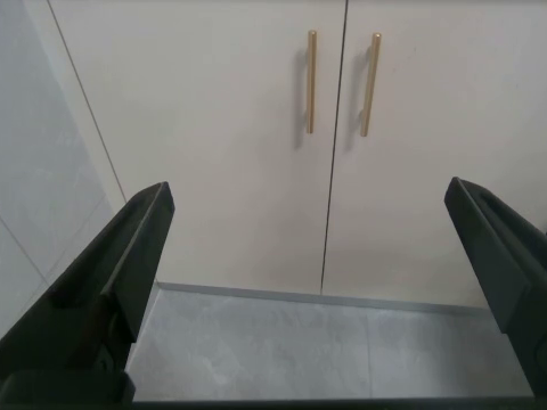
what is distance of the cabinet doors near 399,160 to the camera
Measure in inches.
23.2 in.
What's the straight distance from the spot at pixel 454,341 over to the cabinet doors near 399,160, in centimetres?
54.3 cm.
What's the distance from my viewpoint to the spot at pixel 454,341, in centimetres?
87.0 cm.
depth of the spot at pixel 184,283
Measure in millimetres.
886 mm.
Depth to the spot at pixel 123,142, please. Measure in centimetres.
62.7 cm.
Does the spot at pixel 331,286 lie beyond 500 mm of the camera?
Yes.
